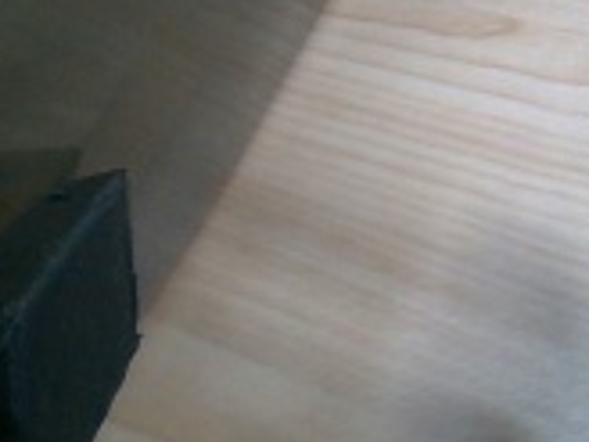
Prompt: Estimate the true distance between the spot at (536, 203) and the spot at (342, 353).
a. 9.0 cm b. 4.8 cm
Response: b

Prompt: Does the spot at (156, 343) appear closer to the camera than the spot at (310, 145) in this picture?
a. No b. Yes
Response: b

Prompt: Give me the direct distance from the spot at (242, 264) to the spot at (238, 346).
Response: 1.6 cm

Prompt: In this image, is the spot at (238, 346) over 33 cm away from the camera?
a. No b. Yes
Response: a

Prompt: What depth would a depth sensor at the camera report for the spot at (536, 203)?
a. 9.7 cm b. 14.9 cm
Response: b

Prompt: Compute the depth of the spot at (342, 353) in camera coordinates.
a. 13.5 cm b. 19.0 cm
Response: a

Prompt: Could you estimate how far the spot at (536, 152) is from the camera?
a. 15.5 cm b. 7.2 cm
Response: a

